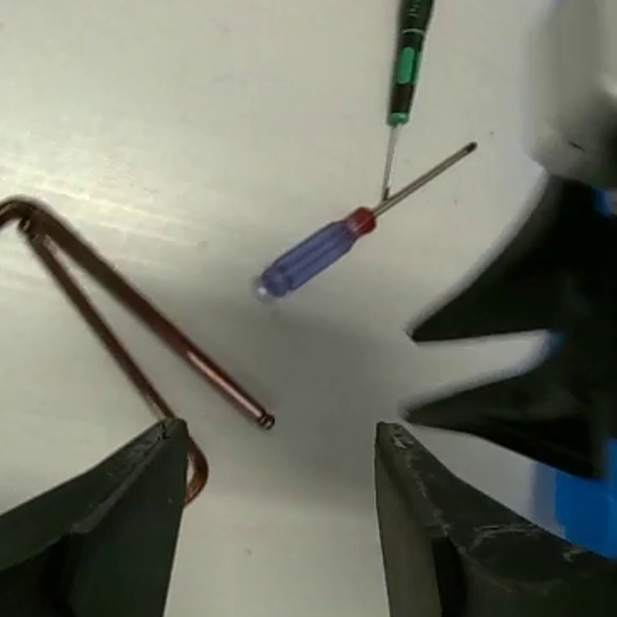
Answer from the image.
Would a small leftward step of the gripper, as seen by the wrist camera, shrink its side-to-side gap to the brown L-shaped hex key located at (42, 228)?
yes

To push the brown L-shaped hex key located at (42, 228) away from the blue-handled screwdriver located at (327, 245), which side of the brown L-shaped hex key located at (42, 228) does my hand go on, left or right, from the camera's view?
right

